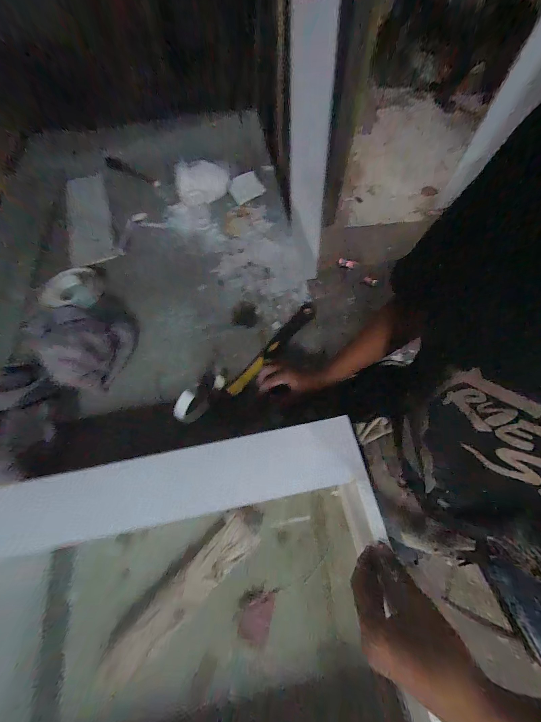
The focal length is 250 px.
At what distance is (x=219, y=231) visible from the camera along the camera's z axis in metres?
0.732

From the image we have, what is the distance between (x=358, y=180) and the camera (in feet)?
1.445

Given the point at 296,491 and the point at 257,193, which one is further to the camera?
the point at 257,193

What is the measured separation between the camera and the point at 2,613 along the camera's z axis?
1.265 ft

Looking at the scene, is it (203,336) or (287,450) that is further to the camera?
(203,336)

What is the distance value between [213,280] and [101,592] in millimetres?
680

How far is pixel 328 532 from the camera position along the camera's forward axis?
42.7 cm

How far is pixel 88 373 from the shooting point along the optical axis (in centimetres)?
51.3

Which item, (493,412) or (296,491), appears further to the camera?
(296,491)

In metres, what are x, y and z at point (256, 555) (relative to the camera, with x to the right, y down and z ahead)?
(-0.025, 0.323, 0.417)

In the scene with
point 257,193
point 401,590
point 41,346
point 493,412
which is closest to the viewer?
point 493,412

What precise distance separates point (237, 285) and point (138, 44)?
1.511ft

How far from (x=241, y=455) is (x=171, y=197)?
81.3 cm

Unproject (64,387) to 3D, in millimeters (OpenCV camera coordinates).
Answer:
(-413, 51, 493)

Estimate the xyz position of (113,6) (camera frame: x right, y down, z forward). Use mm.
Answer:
(-262, -588, 410)

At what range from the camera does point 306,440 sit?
37.8 centimetres

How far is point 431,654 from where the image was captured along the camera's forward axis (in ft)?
0.807

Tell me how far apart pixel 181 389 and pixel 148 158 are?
696 millimetres

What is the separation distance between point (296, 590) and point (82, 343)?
23.90 inches

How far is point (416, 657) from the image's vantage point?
245mm

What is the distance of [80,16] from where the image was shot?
445 mm

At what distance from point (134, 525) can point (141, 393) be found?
27.1 cm

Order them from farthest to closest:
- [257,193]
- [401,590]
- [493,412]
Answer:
1. [257,193]
2. [401,590]
3. [493,412]
